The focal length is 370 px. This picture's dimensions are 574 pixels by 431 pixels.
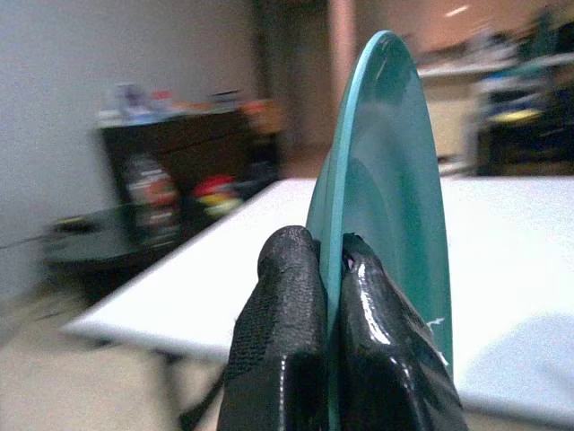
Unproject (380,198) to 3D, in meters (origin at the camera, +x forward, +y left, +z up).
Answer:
(0.196, -0.049, 0.009)

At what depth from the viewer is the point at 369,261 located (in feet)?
0.245

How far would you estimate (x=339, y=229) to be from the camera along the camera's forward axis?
78mm

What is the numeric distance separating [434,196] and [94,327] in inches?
15.73

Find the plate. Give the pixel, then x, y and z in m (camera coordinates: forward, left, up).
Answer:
(395, 206), at (0.207, -0.060, 0.005)

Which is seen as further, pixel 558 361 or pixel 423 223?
pixel 558 361

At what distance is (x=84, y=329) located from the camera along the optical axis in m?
0.419

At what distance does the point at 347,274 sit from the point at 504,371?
30.0 centimetres

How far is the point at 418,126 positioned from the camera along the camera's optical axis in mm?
186

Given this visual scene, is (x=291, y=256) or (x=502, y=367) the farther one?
(x=502, y=367)

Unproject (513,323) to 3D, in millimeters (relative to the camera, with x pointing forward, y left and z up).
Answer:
(359, -221, -107)

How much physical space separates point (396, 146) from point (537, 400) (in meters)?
0.229

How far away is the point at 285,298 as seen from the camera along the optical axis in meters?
0.065

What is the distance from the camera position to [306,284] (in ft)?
0.222

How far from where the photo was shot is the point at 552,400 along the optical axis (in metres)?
0.268

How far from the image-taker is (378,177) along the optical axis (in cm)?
19.0

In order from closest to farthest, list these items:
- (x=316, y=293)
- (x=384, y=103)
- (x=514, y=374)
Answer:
(x=316, y=293)
(x=384, y=103)
(x=514, y=374)

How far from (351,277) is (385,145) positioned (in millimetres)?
126
